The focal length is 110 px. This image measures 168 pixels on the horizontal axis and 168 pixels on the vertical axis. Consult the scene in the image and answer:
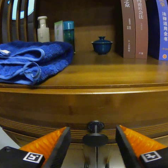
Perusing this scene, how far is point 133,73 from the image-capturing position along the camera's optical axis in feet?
0.616

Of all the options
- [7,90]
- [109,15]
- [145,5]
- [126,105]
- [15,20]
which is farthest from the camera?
[109,15]

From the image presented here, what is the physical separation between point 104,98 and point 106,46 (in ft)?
0.853

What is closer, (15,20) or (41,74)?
(41,74)

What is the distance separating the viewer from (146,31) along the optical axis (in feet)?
0.855

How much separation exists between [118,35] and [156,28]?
187mm

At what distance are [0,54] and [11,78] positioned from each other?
2.86 inches

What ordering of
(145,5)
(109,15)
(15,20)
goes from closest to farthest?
(145,5) < (15,20) < (109,15)

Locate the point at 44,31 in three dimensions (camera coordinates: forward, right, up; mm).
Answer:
(346, -142, 211)

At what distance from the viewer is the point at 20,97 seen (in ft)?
0.499

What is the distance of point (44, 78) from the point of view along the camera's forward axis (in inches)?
6.99

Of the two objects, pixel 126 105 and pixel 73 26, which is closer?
pixel 126 105

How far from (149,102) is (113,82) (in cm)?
5.9

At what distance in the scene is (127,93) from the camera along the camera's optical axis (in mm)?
132

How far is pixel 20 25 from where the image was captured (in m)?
0.317

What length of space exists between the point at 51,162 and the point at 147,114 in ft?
0.462

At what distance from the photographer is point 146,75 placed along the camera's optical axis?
0.177 meters

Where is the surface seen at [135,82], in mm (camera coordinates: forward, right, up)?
(154, 74, 3)

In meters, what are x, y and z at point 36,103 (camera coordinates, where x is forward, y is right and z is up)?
(0.153, -0.069, -0.032)

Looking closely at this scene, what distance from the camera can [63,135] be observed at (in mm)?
118

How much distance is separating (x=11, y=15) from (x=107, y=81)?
377mm

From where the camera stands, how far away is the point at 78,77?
0.612 feet
